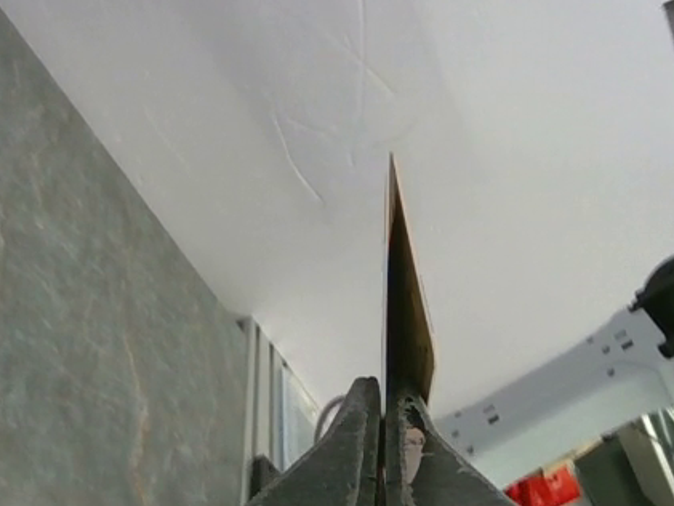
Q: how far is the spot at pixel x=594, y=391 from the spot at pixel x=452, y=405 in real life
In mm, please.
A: 445 mm
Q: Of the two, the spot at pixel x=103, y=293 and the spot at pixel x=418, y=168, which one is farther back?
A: I'd go with the spot at pixel x=418, y=168.
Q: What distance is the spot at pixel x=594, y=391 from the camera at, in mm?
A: The spot at pixel x=594, y=391 sits about 444 mm away.
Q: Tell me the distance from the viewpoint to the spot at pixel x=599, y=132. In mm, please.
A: Roughly 712 mm from the viewpoint.
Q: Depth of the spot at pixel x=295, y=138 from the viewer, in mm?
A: 689 mm, roughly.
